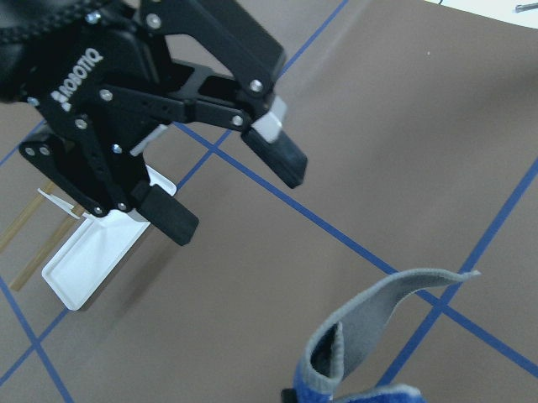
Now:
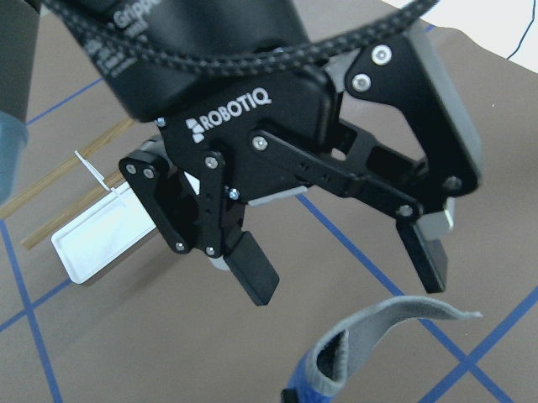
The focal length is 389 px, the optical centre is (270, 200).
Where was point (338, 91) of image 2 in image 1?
moved
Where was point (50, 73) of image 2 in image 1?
[5, 112]
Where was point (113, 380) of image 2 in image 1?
[126, 391]
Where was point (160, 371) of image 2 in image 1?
[167, 373]
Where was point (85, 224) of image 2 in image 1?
[70, 253]
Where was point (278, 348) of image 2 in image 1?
[268, 328]
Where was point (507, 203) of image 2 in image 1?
[455, 146]
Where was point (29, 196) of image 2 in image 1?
[7, 241]
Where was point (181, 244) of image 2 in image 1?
moved
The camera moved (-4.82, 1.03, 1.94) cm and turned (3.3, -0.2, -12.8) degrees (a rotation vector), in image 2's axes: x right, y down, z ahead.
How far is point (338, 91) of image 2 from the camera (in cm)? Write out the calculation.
In image 1: it moved, so can't triangulate
Depth ~ 13.6 cm
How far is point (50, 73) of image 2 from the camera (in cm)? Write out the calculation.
In image 1: (5, 112)
Lens distortion: small
With the camera's turn undone = (5, 112) rotated by (-3.3, 0.2, 12.8) degrees = (34, 80)
Disparity in x = 34 - 50 = -16 px
Pixels from centre = 34 - 270 = -236 px
Depth = (focal length * move right - pixels from centre * move ahead) / disparity = (389 * (-4.82) - (-236) * 1.94) / (-16) = (-1874.98 - (-457.84)) / (-16) = -1417.14 / (-16) = 88.6 cm
